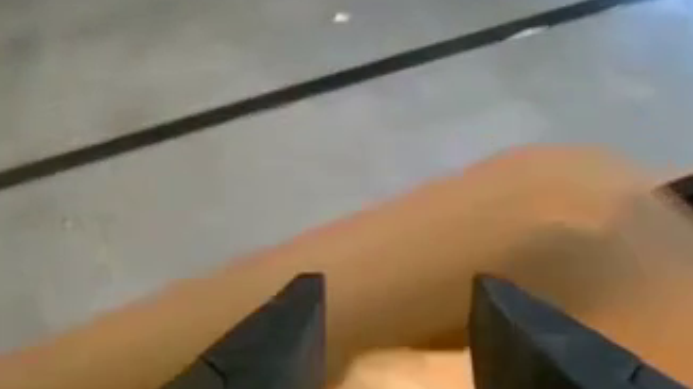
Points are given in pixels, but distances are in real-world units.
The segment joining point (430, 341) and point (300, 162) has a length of 1.4 m.
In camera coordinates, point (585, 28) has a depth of 1.8 m.
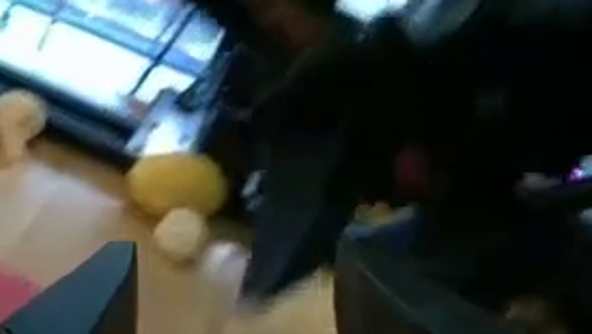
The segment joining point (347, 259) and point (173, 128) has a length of 0.6 m.
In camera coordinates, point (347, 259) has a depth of 0.1 m.
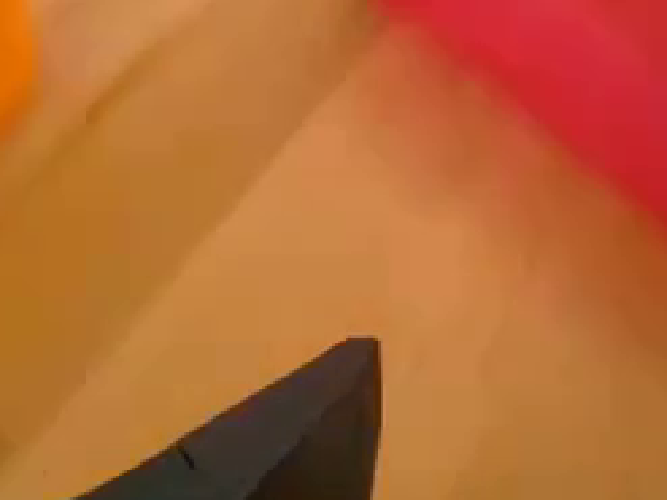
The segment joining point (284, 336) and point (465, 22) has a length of 0.1 m.
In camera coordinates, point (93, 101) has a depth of 0.3 m.
